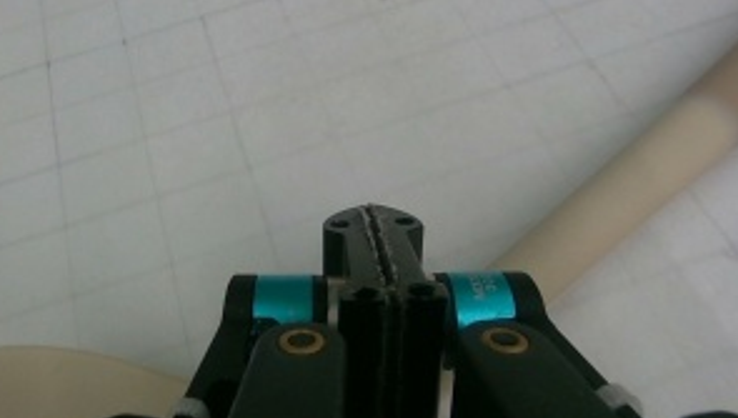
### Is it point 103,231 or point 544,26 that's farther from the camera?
point 544,26

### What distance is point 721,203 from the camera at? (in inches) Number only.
5.1

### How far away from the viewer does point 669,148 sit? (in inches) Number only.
5.2

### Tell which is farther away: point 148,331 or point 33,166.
point 33,166

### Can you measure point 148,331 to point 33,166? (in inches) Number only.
2.4

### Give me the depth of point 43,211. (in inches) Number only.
5.1

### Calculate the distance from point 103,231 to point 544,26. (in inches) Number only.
5.1

